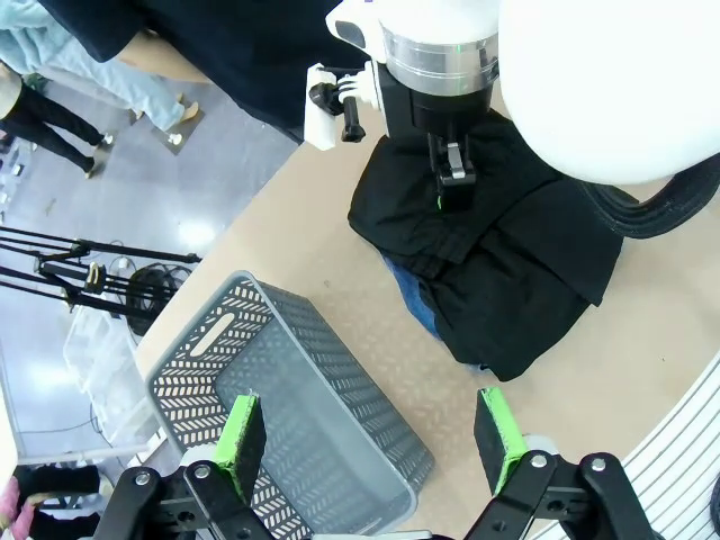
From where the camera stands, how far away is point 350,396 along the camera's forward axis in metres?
0.394

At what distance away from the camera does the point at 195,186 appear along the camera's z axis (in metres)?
1.900

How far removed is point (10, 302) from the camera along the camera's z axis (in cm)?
276.6

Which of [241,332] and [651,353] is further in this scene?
[241,332]

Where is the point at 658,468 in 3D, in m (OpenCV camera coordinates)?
(0.438, 0.288, 0.427)

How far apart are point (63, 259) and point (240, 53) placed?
992mm

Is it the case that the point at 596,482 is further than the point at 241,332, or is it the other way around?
the point at 241,332

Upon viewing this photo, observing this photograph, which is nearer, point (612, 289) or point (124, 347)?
point (612, 289)

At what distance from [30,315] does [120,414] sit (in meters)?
1.636

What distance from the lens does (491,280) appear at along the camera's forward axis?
1.216 ft

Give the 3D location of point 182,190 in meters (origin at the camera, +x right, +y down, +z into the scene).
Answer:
(-0.903, -0.413, 1.933)

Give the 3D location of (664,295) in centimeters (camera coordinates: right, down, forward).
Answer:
(33.9, 2.7, 36.2)

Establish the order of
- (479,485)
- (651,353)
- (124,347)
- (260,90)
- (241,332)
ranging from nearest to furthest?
(651,353)
(479,485)
(241,332)
(260,90)
(124,347)

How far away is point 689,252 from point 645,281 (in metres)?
0.070

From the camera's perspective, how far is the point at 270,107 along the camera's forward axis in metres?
0.670

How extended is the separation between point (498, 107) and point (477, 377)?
1.098 ft

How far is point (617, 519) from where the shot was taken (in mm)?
64

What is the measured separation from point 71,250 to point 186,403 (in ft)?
3.261

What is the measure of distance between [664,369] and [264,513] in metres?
0.503

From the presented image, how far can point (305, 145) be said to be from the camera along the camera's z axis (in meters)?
0.577

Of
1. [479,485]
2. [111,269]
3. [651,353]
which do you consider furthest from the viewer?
[111,269]

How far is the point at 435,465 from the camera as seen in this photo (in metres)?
0.431

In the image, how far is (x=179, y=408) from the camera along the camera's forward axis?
477 mm
